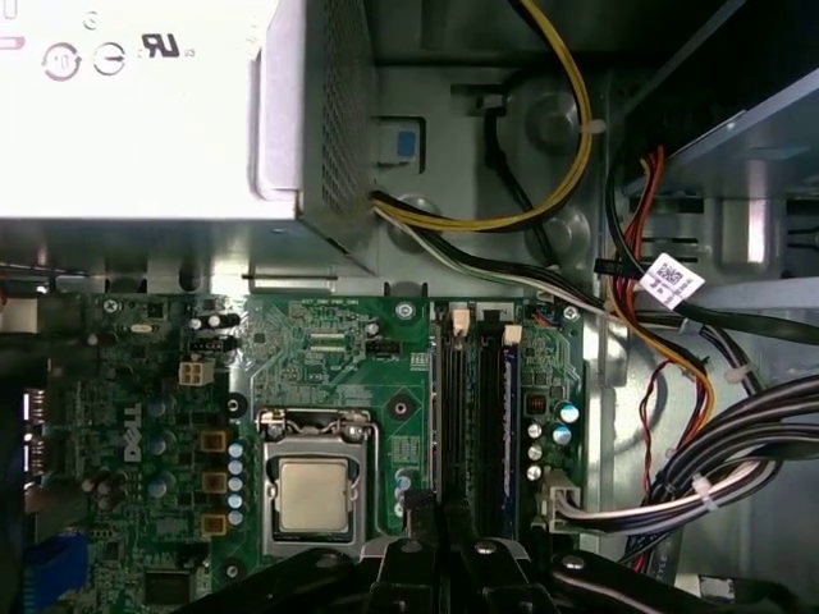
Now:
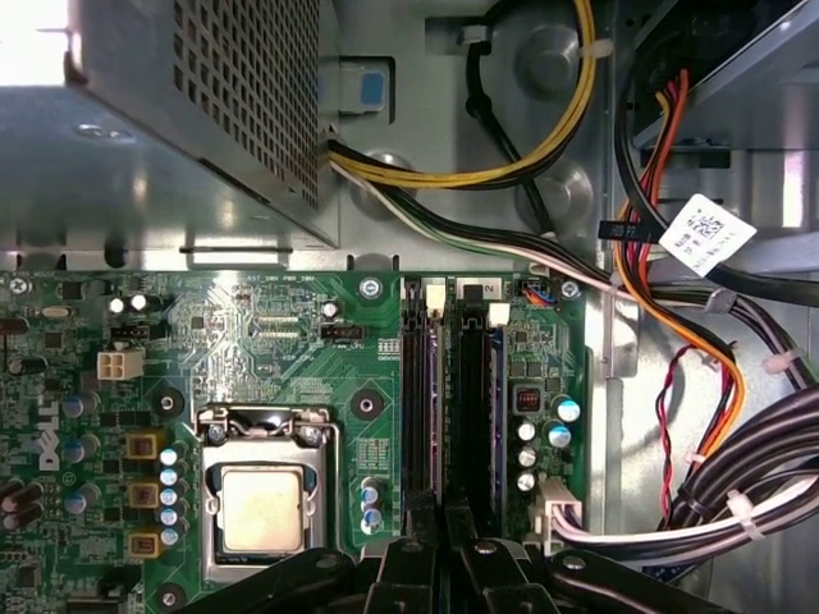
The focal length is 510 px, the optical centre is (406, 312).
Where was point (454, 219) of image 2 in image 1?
[475, 254]
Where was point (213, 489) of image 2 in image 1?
[272, 478]
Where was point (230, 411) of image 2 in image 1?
[287, 412]
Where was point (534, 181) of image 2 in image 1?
[541, 224]
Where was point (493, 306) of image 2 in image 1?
[508, 327]
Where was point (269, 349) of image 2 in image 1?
[319, 361]
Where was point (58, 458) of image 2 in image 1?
[140, 451]
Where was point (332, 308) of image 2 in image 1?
[375, 328]
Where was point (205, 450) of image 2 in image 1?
[265, 445]
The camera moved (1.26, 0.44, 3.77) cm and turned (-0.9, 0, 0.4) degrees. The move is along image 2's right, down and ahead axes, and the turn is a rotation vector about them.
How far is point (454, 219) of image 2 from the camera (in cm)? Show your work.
In image 1: (475, 254)
Lens distortion: small
With the camera's turn undone = (475, 254) rotated by (0.9, 0, -0.4) degrees = (475, 245)
Parallax in y = 245 - 219 = 26 px
Pixels from centre = 245 - 312 = -67 px
Depth = (focal length * move down - pixels from centre * move ahead) / parallax = (510 * 0.44 - (-67) * 3.77) / 26 = (224.4 - (-252.59)) / 26 = 476.99 / 26 = 18.3 cm
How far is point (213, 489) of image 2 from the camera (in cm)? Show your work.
In image 1: (272, 478)
Lens distortion: small
With the camera's turn undone = (272, 478) rotated by (0.9, 0, -0.4) degrees = (274, 470)
Parallax in x = 274 - 213 = 61 px
Pixels from centre = 274 - 406 = -132 px
Depth = (focal length * move right - pixels from centre * move ahead) / parallax = (510 * 1.26 - (-132) * 3.77) / 61 = (642.6 - (-497.64)) / 61 = 1140.24 / 61 = 18.7 cm
